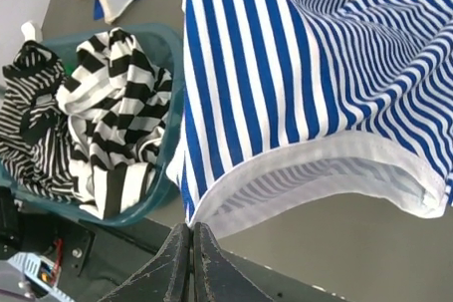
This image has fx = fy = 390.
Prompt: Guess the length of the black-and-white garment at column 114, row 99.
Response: ~0.22 m

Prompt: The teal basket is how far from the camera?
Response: ~0.47 m

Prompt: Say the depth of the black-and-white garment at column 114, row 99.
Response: ~0.48 m

